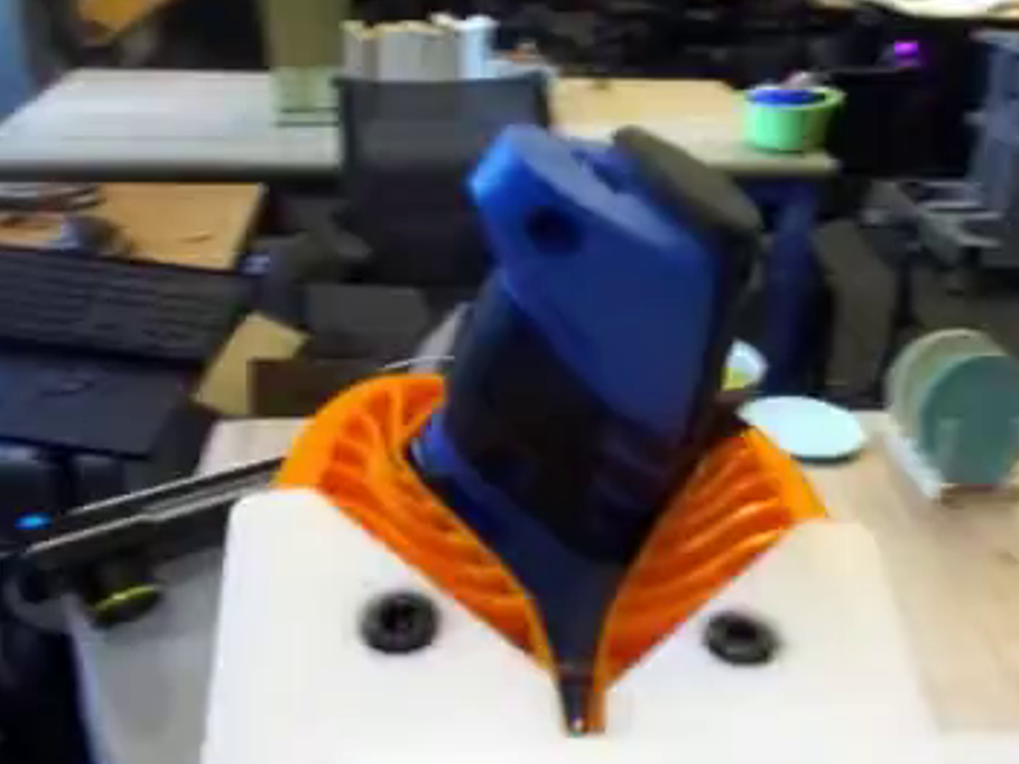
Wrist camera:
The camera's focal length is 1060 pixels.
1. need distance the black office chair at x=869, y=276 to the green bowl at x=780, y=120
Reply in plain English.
The green bowl at x=780, y=120 lies at a distance from the black office chair at x=869, y=276 of about 130.6 centimeters.
